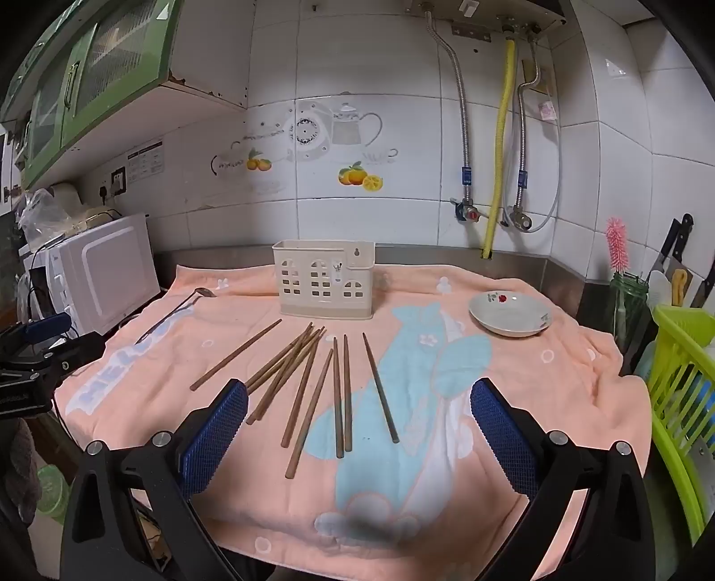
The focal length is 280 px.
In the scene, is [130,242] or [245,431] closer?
[245,431]

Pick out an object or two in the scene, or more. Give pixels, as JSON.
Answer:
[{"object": "green dish rack", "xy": [684, 393]}]

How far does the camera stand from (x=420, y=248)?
0.61 metres

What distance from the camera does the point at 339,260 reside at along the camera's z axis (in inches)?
19.42

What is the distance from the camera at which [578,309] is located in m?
0.45

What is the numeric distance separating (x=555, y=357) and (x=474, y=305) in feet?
0.70

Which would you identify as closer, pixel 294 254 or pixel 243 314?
pixel 294 254

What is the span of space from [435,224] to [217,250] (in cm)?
54.7

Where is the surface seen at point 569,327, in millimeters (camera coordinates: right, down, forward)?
(398, 44, 402)

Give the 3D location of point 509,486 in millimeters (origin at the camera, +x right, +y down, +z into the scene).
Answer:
(159, 191, 207)

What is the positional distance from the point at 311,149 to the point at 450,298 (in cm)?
47.0

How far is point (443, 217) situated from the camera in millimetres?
595

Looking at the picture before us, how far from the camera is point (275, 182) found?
0.59 meters

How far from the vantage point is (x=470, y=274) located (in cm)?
60.1

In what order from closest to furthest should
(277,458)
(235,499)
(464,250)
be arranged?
1. (235,499)
2. (277,458)
3. (464,250)

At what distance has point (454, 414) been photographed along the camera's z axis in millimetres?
312

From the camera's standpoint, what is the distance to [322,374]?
15.43 inches

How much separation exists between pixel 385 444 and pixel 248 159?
651 mm
